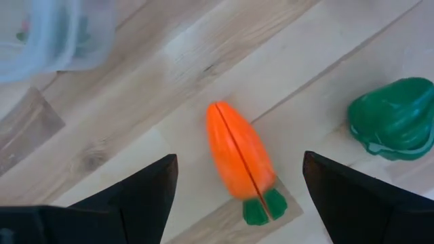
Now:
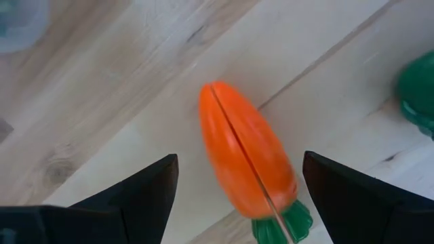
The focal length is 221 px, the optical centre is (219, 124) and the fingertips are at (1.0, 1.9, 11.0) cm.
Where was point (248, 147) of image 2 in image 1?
[243, 150]
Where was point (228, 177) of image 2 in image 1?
[226, 171]
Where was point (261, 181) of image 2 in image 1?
[251, 174]
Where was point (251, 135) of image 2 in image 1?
[245, 142]
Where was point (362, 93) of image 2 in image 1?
[323, 118]
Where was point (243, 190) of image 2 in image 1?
[237, 179]
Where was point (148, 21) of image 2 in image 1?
[177, 57]
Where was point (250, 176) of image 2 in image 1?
[243, 170]
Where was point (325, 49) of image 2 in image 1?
[299, 85]
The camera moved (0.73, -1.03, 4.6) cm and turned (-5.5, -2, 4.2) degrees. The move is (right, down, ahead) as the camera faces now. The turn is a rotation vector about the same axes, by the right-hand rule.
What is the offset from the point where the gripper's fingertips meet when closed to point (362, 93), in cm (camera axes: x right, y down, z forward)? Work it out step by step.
Match in image 1: (323, 118)
Lens distortion: small
Without the rotation = (323, 118) rotated by (5.5, 2, -4.2) degrees = (332, 88)
Disparity in x = 332 - 362 = -30 px
Pixels from centre = 332 - 219 = 113 px
Depth = (focal length * move right - pixels from centre * move ahead) / disparity = (221 * 0.73 - 113 * 4.6) / (-30) = (161.33 - 519.8) / (-30) = -358.47 / (-30) = 11.9 cm
Right of the camera = (x - centre x) * depth / focal length = (362 - 219) * 11.9 / 221 = 7.7 cm
Down from the camera = (y - centre y) * depth / focal length = (93 - 124) * 11.9 / 221 = -1.7 cm
Offset = (right, down, depth) - fingertips = (7.7, -1.7, 11.9) - (1.0, 1.9, 11.0) = (6.7, -3.6, 0.9) cm
Between the fingers? no
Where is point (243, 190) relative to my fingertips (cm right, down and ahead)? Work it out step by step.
Match in image 1: (237, 179)
Lens distortion: small
Without the rotation = (237, 179) rotated by (5.5, 2, -4.2) degrees = (248, 155)
Disparity in y = 155 - 190 = -35 px
Pixels from centre = 155 - 124 = 31 px
Depth = (focal length * move down - pixels from centre * move ahead) / disparity = (221 * (-1.03) - 31 * 4.6) / (-35) = (-227.63 - 142.6) / (-35) = -370.23 / (-35) = 10.6 cm
Right of the camera = (x - centre x) * depth / focal length = (243 - 219) * 10.6 / 221 = 1.2 cm
Down from the camera = (y - centre y) * depth / focal length = (190 - 124) * 10.6 / 221 = 3.2 cm
Offset = (right, down, depth) - fingertips = (1.2, 3.2, 10.6) - (1.0, 1.9, 11.0) = (0.2, 1.3, -0.4) cm
Between the fingers? maybe
